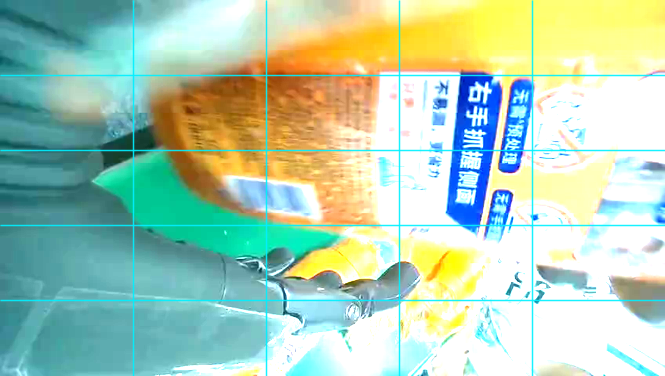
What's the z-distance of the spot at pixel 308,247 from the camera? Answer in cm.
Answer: 35.0
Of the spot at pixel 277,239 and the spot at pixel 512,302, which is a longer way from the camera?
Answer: spot at pixel 512,302
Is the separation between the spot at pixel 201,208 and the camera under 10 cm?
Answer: No.
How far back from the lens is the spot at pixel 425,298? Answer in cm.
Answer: 55.6
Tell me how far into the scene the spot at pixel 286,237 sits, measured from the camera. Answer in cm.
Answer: 32.6
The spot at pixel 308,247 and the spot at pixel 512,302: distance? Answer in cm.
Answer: 98.5
